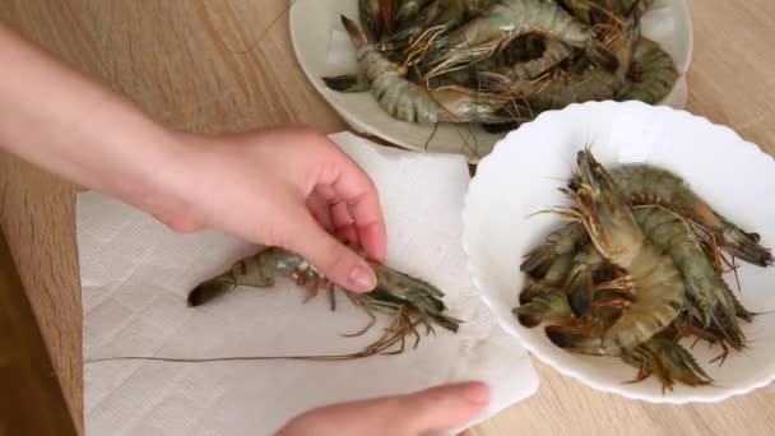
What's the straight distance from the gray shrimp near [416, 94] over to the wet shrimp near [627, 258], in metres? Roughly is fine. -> About 0.18 metres apart.
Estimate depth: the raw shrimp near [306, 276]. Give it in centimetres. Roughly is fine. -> It's roughly 65 centimetres from the lens.
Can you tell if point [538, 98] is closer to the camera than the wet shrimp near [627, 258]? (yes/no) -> No
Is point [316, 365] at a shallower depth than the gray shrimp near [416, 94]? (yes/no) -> Yes
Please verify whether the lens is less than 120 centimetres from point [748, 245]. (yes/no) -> Yes
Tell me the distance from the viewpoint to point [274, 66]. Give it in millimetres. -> Approximately 769 millimetres.
